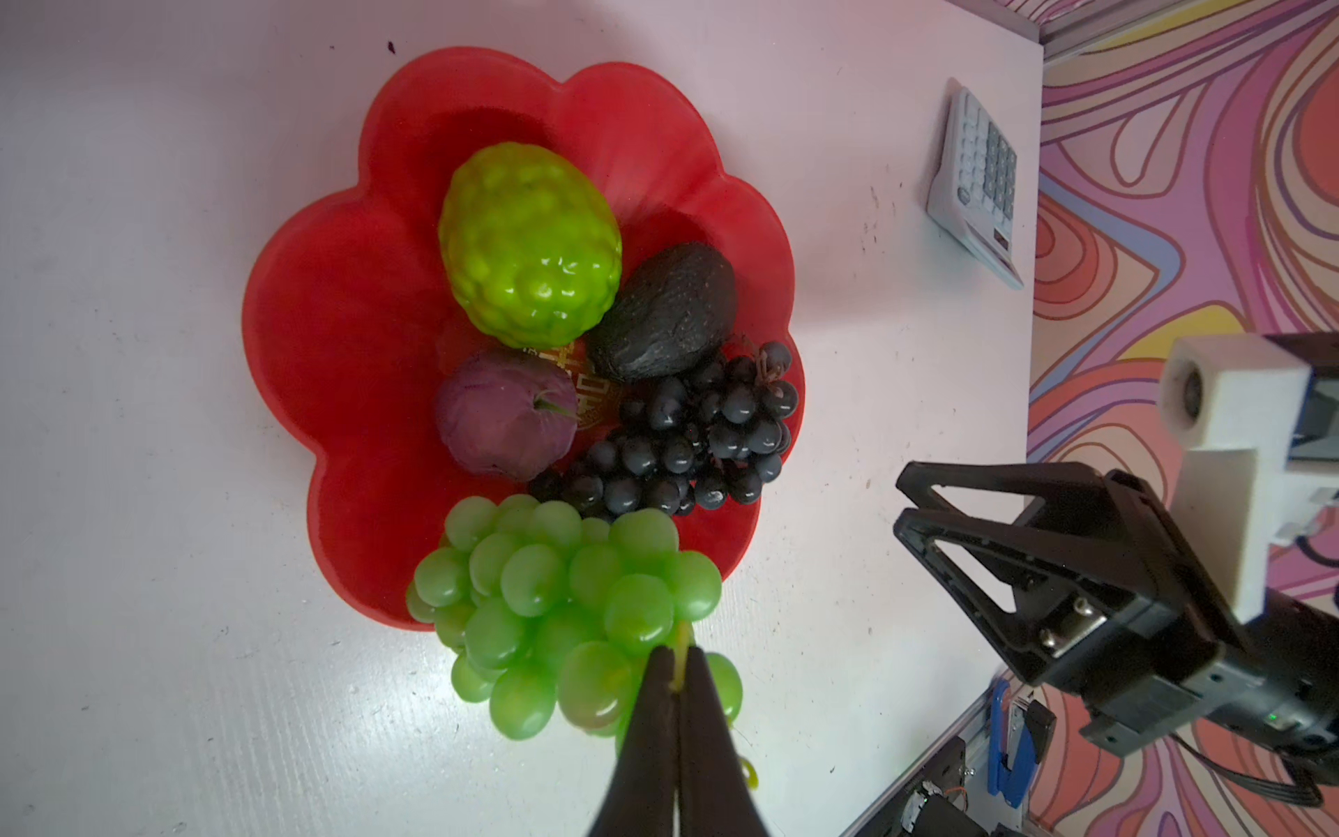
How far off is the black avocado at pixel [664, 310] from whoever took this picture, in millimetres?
227mm
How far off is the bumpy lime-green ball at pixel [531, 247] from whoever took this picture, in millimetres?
173mm
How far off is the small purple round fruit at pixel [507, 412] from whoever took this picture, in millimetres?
192mm
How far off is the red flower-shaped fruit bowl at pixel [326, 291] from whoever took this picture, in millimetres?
167mm
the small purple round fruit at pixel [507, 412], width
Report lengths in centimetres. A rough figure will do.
6cm
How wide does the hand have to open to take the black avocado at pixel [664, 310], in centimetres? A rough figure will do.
5cm
